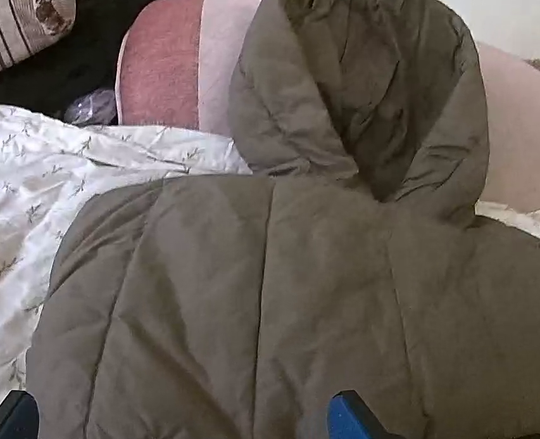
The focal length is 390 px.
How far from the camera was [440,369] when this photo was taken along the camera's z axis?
0.166 meters

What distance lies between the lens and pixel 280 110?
12.82 inches

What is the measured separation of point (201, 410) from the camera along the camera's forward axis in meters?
0.142

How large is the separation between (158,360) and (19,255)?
7.80 inches

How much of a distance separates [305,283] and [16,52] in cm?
44.1

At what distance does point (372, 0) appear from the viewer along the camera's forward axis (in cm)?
34.1

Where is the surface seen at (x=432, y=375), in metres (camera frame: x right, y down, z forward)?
(0.080, 0.068, 0.162)

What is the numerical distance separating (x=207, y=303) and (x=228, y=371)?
35mm

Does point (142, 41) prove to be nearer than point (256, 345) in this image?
No

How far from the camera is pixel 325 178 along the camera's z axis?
33.4 cm

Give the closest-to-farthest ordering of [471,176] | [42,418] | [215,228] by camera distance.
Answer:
1. [42,418]
2. [215,228]
3. [471,176]

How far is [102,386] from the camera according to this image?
139 mm

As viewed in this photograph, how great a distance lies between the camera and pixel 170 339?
0.160 meters

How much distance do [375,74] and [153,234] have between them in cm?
28.3

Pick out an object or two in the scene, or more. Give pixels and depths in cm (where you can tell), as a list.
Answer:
- dark garment (86, 47): 44.3 cm
- quilted jacket (314, 320): 17.4 cm
- pink bolster (529, 142)

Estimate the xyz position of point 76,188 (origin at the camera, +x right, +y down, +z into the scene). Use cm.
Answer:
(-18.6, -3.5, 34.6)

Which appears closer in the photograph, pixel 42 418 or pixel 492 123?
pixel 42 418

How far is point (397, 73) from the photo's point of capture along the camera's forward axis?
0.372 meters
